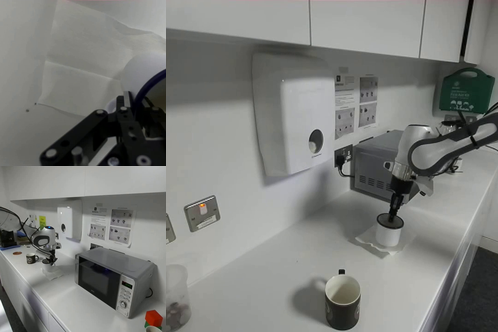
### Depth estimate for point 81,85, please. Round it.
Looks like 25 cm.

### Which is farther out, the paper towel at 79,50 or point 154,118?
The paper towel at 79,50 is the more distant one.

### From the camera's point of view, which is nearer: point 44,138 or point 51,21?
point 51,21

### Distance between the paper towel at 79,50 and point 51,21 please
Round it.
They're about 5 cm apart.

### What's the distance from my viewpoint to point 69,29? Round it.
Around 21 cm.

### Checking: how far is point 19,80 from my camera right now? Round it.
24 cm or so.

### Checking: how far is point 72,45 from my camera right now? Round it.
Around 22 cm.

